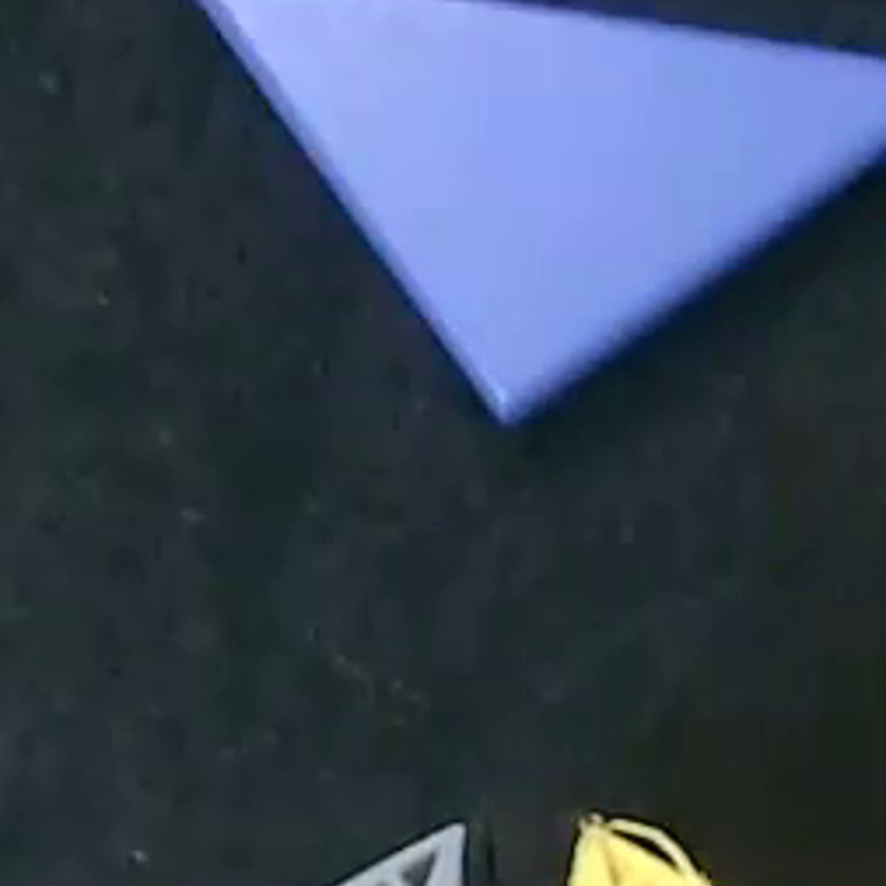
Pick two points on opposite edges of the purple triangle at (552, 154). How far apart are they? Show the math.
True size ≈ 3.3 cm
Endpoints: (512, 418), (574, 13)
Size in pixels = sqrt((574 - 512)^2 + (418 - 13)^2) = 410 px
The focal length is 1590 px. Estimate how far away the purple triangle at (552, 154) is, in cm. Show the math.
Depth = focal length * true size / size in pixels = 1590 * 3.3 / 410 = 12.8 cm
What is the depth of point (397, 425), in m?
0.14
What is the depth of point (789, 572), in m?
0.14
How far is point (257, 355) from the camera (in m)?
0.14
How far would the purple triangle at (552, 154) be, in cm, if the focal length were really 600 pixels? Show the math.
Depth = focal length * true size / size in pixels = 600 * 3.3 / 410 = 4.8 cm
